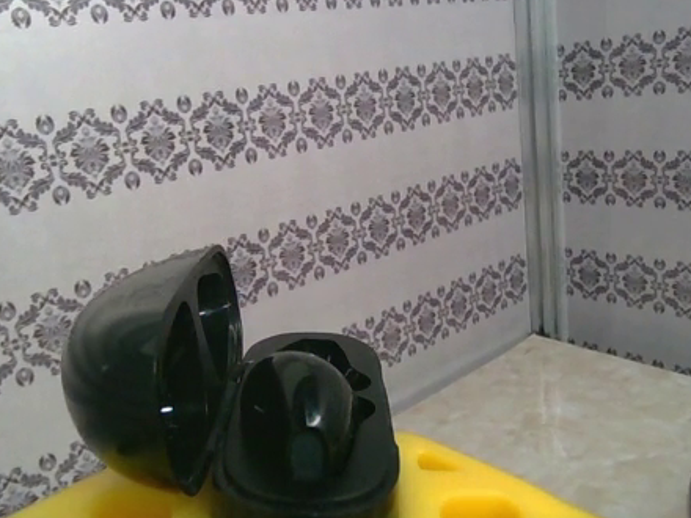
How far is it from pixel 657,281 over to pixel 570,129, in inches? 8.5in
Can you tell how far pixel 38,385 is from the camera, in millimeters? 480mm
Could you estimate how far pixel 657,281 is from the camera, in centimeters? 78.2cm
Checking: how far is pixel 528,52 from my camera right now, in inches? 31.5in
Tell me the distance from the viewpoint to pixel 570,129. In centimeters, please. 81.1cm
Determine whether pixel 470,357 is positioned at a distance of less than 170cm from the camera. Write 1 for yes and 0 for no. 1
